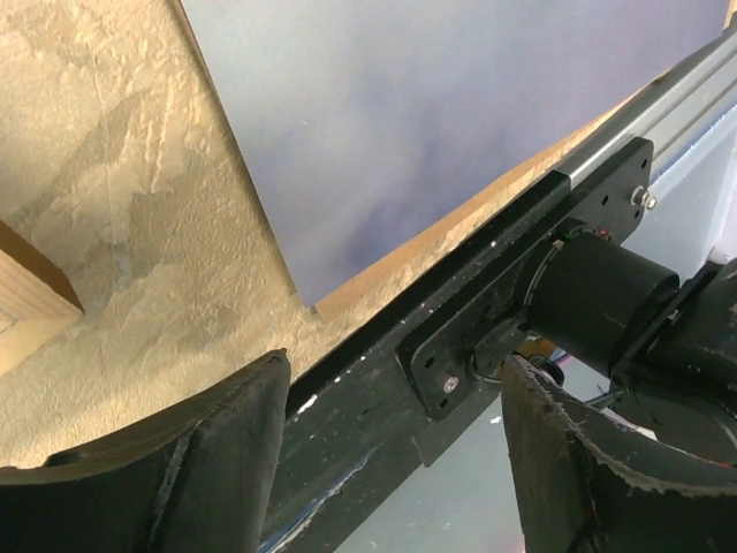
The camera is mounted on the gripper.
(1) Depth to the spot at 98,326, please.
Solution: The camera is 13.7 centimetres from the spot at 98,326.
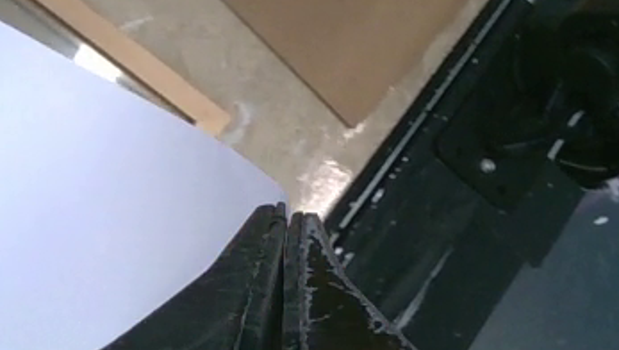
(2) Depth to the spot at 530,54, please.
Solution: The camera is 49.4 centimetres from the spot at 530,54.
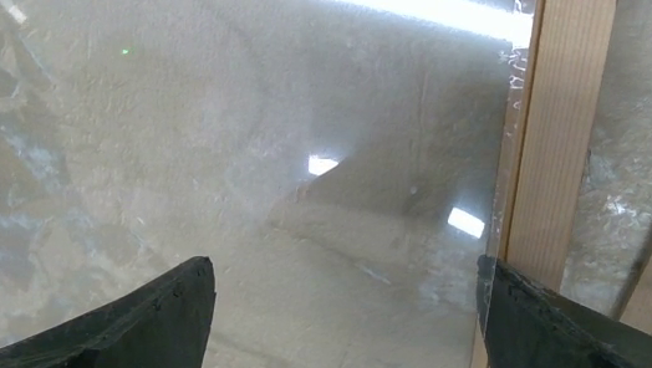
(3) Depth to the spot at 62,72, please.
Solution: The camera is 18.5 centimetres from the spot at 62,72.
